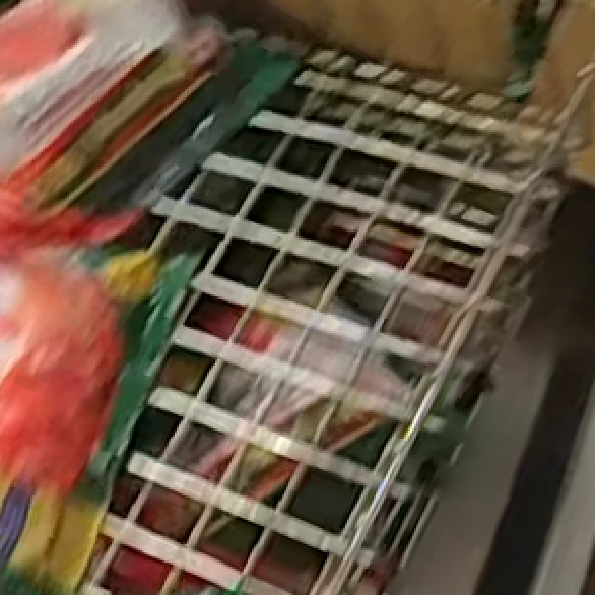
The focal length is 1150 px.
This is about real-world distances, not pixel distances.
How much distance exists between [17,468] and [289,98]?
0.634ft

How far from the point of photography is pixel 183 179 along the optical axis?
1.608ft

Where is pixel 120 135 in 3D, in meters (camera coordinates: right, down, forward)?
(-0.073, -0.067, 0.497)

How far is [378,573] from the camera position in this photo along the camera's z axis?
1.547 feet

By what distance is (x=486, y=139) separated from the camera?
466mm

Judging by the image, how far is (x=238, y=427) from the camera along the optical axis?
421 millimetres

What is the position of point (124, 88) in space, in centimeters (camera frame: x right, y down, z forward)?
(-7.1, -8.6, 50.1)

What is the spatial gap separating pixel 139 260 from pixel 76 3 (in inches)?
5.02

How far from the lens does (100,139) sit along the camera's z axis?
0.495 meters

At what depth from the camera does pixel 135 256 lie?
465 millimetres

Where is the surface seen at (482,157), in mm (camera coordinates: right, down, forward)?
(75, -56, 469)

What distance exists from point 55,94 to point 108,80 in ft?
0.074

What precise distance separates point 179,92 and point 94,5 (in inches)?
2.12

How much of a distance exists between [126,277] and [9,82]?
107mm

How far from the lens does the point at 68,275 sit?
1.479 feet

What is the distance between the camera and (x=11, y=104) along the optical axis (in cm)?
49.7

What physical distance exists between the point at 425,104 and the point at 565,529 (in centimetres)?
25.2

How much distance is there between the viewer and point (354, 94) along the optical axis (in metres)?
0.493
